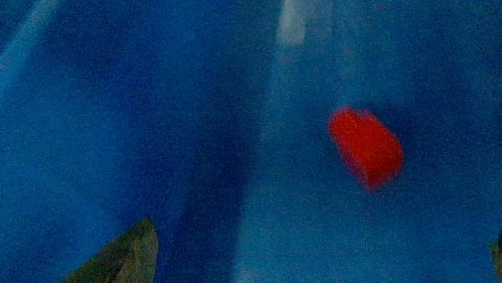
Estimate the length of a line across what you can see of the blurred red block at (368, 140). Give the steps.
Physical span ≈ 4.5 cm
Opposite edges: (342, 160), (387, 127)
Span in pixels = √((387 − 342)² + (160 − 127)²) = 56 px
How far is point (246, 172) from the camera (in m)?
0.347
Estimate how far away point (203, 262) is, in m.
0.310
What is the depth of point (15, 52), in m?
0.205
